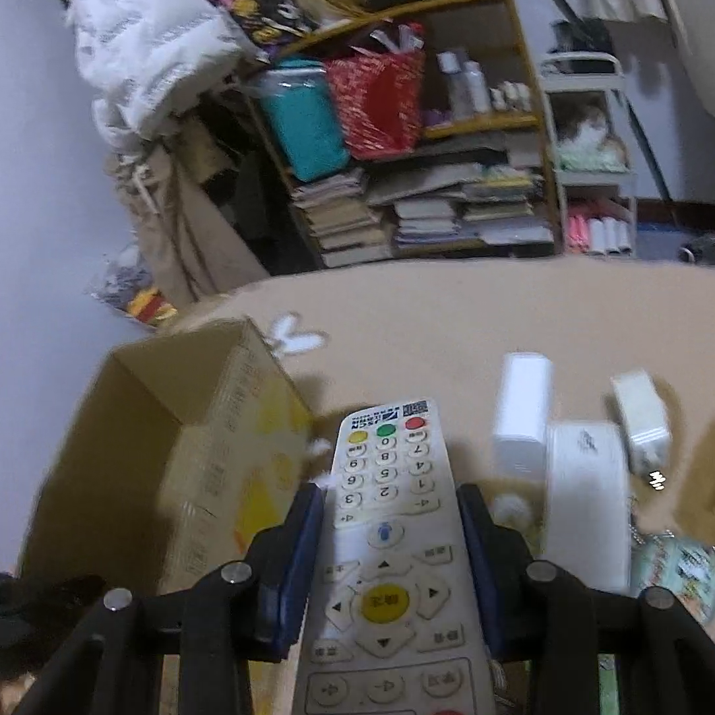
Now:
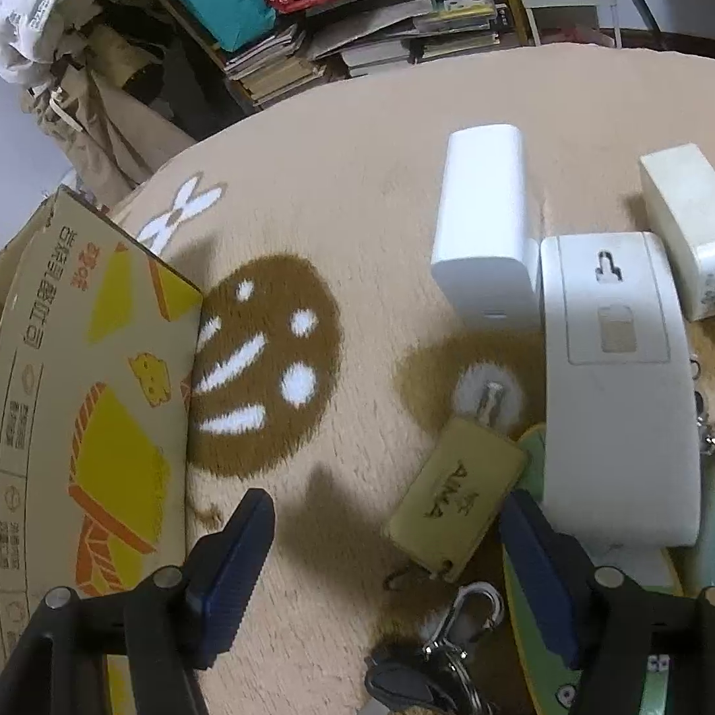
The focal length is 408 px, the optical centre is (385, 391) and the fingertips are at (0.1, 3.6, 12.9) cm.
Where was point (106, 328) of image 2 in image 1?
[265, 429]
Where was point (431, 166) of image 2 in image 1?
[485, 365]
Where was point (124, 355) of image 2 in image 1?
[272, 451]
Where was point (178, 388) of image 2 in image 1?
[296, 482]
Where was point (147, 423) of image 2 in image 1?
[277, 500]
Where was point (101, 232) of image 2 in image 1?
[266, 360]
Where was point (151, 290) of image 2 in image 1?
[288, 409]
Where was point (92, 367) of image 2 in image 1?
[255, 454]
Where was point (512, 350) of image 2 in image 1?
[527, 488]
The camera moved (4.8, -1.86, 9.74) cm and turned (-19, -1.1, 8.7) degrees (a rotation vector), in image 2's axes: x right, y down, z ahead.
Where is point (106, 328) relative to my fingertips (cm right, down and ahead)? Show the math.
In image 1: (265, 429)
Lens distortion: too large to triangulate
Depth by eye ≈ 14.3 cm
Right of the camera ≈ -11.9 cm
Down from the camera ≈ -2.7 cm
Offset = (right, down, depth) − fingertips = (-11.9, -2.7, 14.3) − (0.1, 3.6, 12.9) = (-12.0, -6.3, 1.4) cm
Between the fingers? no
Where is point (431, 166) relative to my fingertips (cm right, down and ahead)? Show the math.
In image 1: (485, 365)
Lens distortion: large, but it mostly cancels out here
Corrected for the turn = (485, 365) rotated by (19, 1.1, -8.7) degrees = (486, 203)
Parallax in x = 486 − 431 = 55 px
Pixels from centre = 486 − 385 = 101 px
Depth = (focal length × move right − pixels from centre × move ahead) / parallax = (408 × 4.8 − 101 × 9.74) / 55 = (1958.4 − 983.74) / 55 = 974.66 / 55 = 17.7 cm
Right of the camera ≈ 2.3 cm
Down from the camera ≈ -11.0 cm
Offset = (right, down, depth) − fingertips = (2.3, -11.0, 17.7) − (0.1, 3.6, 12.9) = (2.2, -14.6, 4.8) cm
Between the fingers? no
